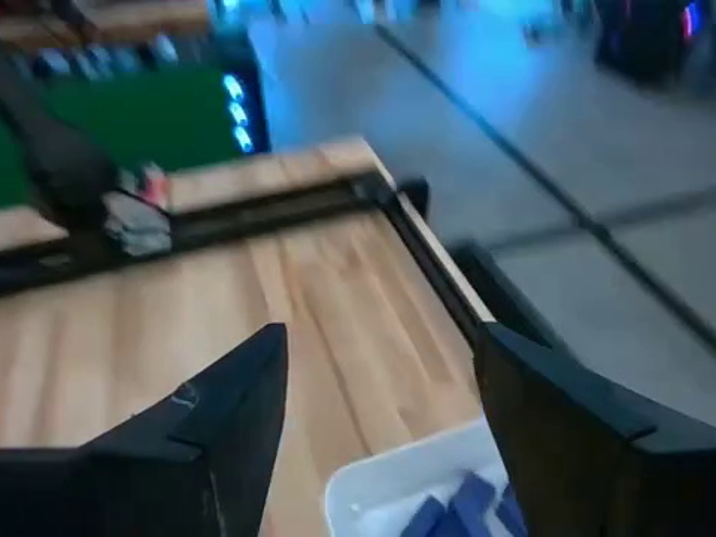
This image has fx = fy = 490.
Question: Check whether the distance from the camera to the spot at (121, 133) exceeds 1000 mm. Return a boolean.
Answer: true

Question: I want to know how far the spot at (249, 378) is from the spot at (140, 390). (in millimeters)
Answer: 446

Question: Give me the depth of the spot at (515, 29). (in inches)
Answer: 139.2

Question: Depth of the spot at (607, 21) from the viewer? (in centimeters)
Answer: 292.0

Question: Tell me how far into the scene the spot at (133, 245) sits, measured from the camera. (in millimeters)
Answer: 582

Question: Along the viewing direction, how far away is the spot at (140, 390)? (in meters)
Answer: 0.466

